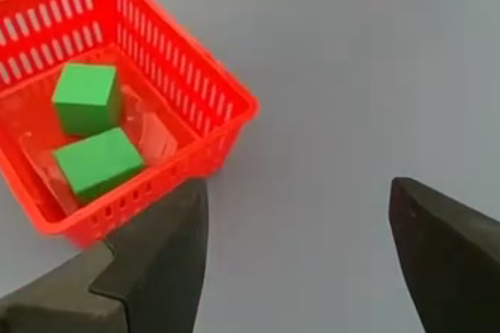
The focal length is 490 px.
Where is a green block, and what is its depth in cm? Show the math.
Pixel: (98, 161)
Opposite edges: (66, 179), (131, 144)
Apparent size = √((131 − 66)² + (179 − 144)²) = 74 px
Physical size ≈ 3.7 cm
Distance = focal length × physical size / apparent size = 490 × 3.7 / 74 = 24.5 cm
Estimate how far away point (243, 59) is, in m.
0.34
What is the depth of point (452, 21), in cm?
37.9
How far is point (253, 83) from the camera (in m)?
0.32
